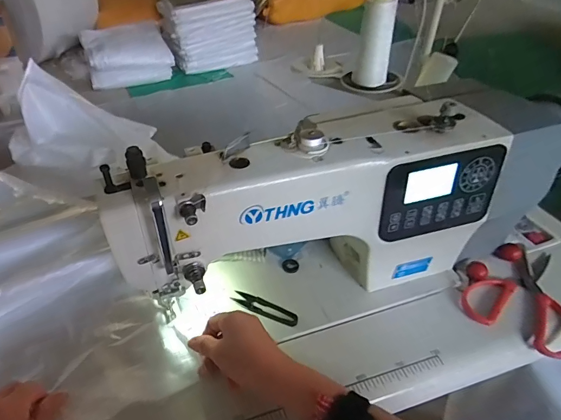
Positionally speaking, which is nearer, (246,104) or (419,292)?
(419,292)

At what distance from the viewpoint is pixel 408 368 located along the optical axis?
1.679 feet

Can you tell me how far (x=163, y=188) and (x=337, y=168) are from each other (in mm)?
184

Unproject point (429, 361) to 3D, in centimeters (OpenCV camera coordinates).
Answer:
(18.0, 18.9, 52.2)

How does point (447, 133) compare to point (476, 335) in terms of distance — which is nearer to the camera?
point (447, 133)

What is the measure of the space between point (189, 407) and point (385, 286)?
1.041 feet

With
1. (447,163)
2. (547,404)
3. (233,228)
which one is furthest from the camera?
(547,404)

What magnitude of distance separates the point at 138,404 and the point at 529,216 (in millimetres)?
684

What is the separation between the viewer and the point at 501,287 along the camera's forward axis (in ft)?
1.993

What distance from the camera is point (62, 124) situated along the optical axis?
1.144m

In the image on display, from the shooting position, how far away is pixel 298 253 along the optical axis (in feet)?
2.114

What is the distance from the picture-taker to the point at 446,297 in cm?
59.7

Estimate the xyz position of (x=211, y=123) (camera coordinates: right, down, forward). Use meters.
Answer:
(-0.475, -0.583, 2.685)

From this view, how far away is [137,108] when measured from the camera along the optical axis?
107.27 inches

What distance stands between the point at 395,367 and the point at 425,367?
0.038m

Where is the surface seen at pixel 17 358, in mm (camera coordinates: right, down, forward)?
(-339, 192, 473)

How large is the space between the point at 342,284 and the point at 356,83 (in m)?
0.487

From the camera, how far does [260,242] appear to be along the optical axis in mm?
454

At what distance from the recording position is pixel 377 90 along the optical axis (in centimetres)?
89.2

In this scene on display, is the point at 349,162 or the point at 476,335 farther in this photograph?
the point at 476,335

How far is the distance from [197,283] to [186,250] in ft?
0.128

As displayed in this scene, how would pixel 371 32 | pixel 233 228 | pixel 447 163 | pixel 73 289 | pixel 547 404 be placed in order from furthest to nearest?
pixel 371 32 > pixel 547 404 > pixel 73 289 > pixel 447 163 > pixel 233 228

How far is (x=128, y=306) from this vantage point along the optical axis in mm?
532
